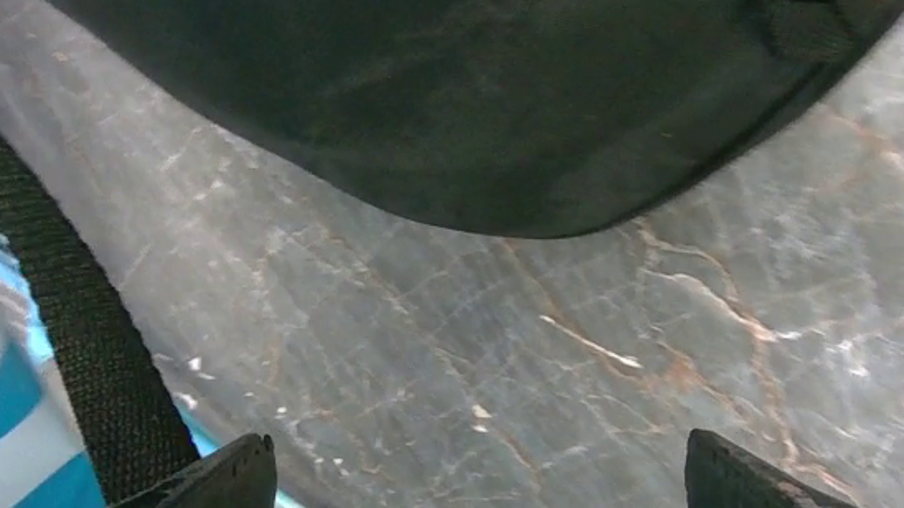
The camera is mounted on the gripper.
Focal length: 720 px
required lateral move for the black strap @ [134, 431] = left
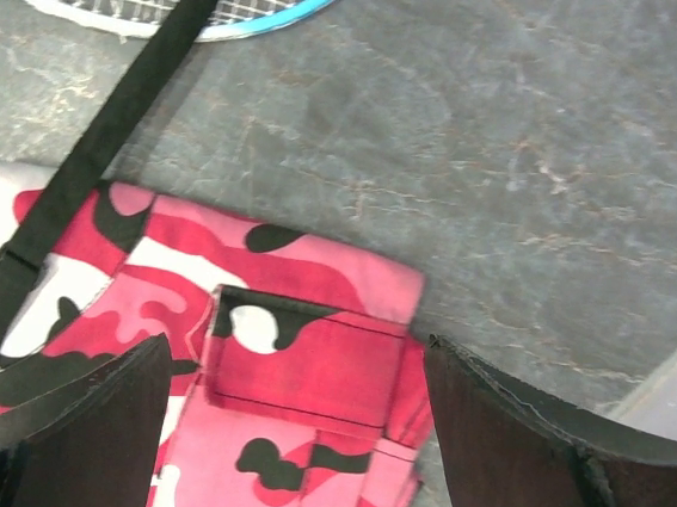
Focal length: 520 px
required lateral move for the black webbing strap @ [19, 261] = left
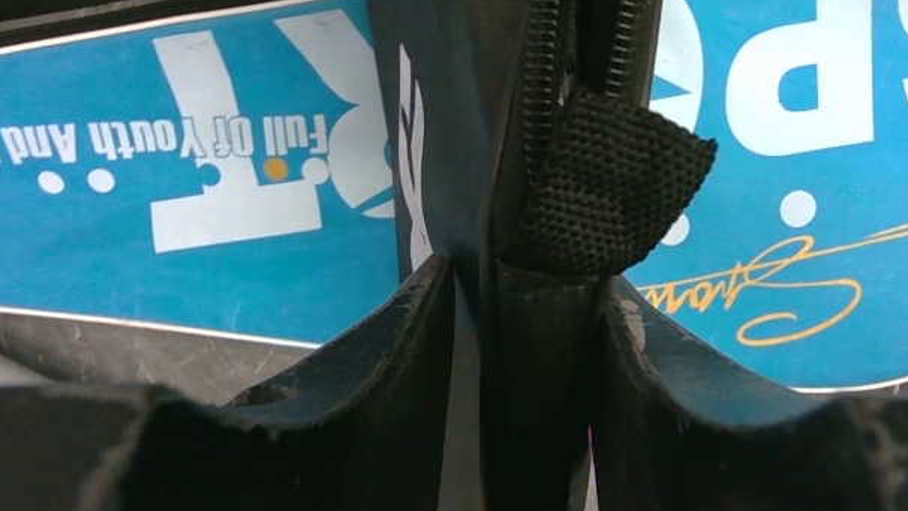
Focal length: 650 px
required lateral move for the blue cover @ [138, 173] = left
